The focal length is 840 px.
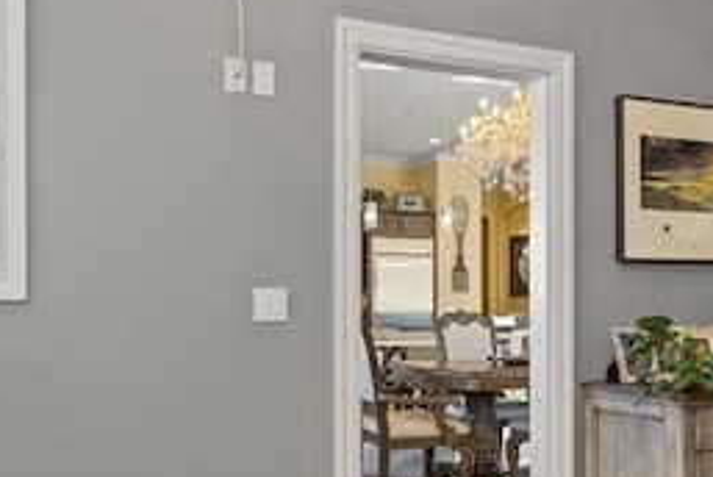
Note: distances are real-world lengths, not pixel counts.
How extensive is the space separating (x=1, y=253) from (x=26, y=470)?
67cm

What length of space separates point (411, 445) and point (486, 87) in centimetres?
410

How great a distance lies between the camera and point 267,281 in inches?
115

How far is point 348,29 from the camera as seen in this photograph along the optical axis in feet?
10.1

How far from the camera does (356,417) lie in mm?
3013

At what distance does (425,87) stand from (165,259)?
510cm

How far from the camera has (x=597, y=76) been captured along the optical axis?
3.53 metres

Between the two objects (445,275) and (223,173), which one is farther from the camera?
(445,275)

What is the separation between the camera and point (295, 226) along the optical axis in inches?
118

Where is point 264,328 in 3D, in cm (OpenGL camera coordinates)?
(-31, -32, -292)

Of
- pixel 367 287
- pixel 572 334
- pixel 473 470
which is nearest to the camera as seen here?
pixel 572 334

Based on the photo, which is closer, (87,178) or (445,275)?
(87,178)

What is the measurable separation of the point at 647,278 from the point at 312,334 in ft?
5.07

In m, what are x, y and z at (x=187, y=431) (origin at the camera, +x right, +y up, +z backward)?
(-0.56, -0.65, -2.79)

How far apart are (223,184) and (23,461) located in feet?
3.58

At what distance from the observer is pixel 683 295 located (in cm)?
364

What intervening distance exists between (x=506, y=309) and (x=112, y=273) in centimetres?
817

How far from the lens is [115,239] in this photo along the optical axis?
9.04ft

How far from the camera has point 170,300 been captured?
2807 millimetres

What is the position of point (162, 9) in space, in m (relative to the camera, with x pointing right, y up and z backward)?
(-0.63, 0.74, -2.87)

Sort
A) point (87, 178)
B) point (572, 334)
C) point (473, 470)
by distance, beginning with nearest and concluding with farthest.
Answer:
point (87, 178)
point (572, 334)
point (473, 470)

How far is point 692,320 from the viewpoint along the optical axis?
365 centimetres

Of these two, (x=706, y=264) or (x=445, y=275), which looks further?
(x=445, y=275)
